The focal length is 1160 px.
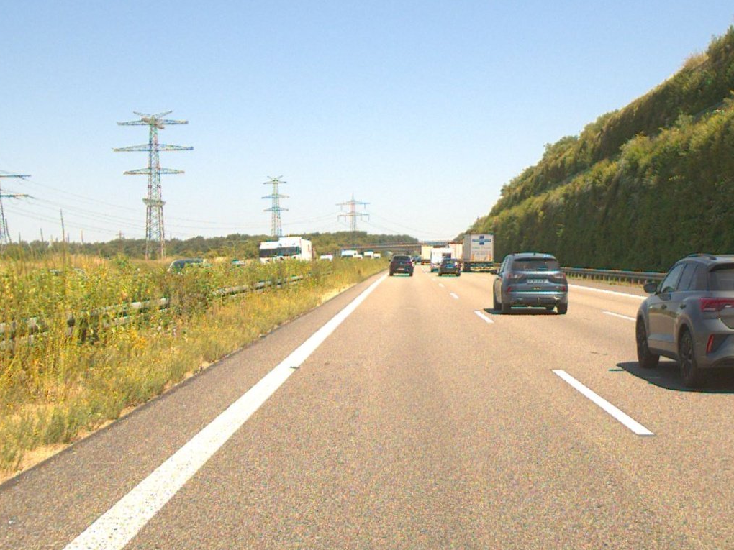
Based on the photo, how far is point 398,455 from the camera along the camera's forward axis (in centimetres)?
901

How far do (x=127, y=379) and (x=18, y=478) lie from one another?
3.90 metres

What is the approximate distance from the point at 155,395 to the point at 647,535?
7487mm

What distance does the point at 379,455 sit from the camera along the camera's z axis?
9.08m

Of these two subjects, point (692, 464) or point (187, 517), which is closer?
point (187, 517)

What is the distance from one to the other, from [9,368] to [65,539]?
620 cm

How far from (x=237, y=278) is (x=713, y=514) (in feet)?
74.3

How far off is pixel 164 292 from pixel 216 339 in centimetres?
175

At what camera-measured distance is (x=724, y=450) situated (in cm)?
917

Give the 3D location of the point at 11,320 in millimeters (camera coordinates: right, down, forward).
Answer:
(-3632, 443, 12100)

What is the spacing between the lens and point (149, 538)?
21.1 feet

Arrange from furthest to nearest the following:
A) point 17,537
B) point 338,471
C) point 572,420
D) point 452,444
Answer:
point 572,420, point 452,444, point 338,471, point 17,537

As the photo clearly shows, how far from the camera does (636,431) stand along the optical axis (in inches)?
401

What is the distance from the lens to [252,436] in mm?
10019

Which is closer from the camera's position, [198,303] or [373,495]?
[373,495]

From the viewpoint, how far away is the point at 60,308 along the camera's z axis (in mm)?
12564

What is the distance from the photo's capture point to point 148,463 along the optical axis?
884 centimetres

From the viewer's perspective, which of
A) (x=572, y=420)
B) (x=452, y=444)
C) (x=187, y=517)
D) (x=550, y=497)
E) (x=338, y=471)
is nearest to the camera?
(x=187, y=517)

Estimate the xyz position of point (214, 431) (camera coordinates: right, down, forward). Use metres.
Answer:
(-1.35, 1.31, 10.36)

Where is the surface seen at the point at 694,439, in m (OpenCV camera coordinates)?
(2.80, 1.34, 9.84)

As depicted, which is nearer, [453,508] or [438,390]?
[453,508]

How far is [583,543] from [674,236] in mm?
66287

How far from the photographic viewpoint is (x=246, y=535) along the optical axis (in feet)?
21.4
